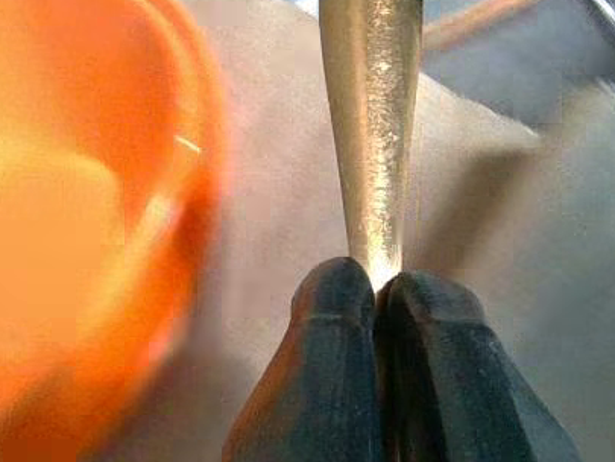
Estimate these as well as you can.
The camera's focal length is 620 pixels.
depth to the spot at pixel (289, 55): 249 mm
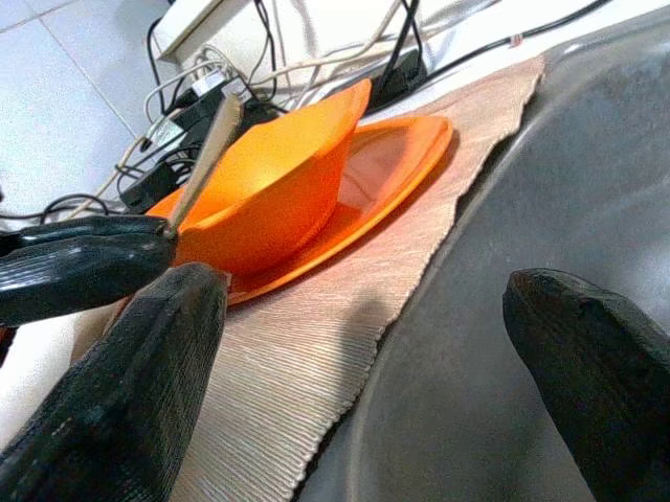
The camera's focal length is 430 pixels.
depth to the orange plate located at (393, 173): 255 mm
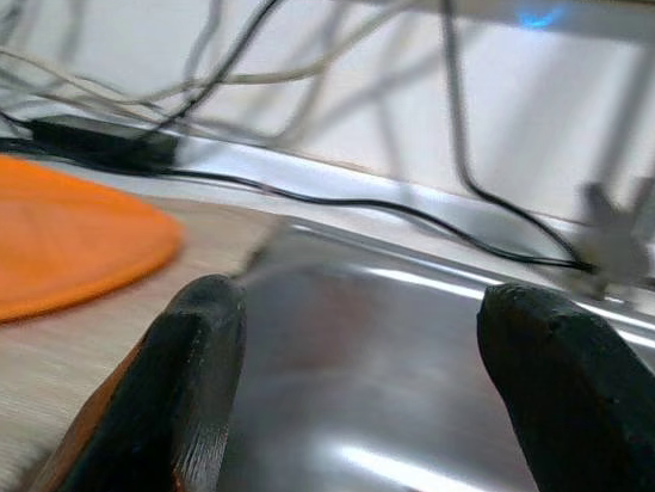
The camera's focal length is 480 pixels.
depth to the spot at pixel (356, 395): 368 mm
